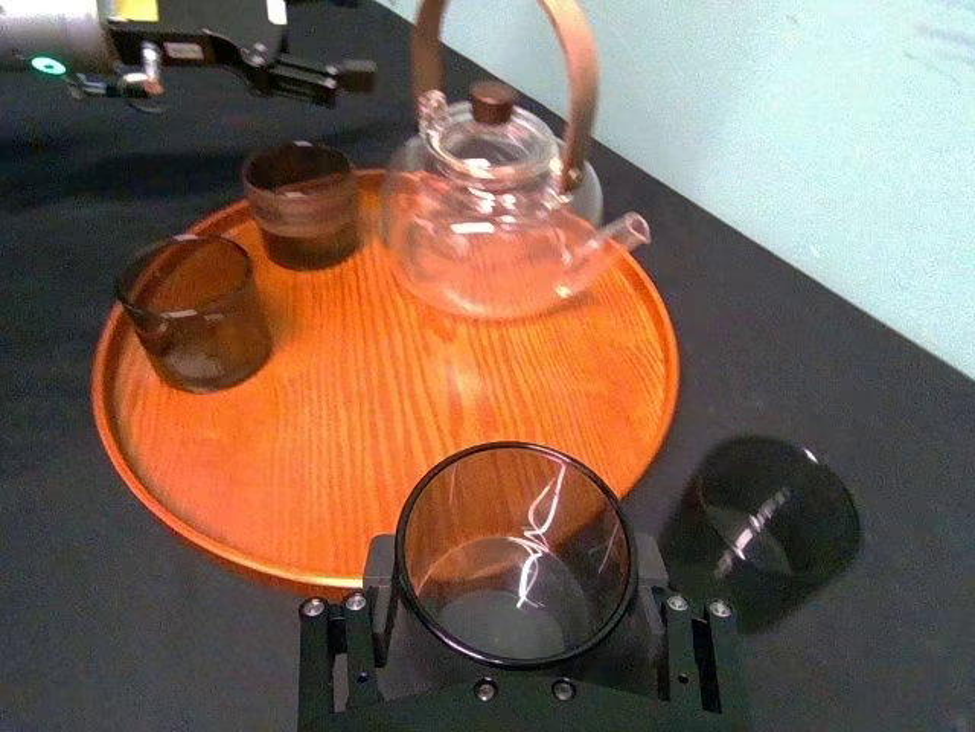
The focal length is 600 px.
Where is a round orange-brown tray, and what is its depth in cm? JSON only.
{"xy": [279, 471], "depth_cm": 29.7}
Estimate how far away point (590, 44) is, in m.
0.28
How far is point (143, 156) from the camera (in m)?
0.50
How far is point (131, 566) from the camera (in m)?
0.26
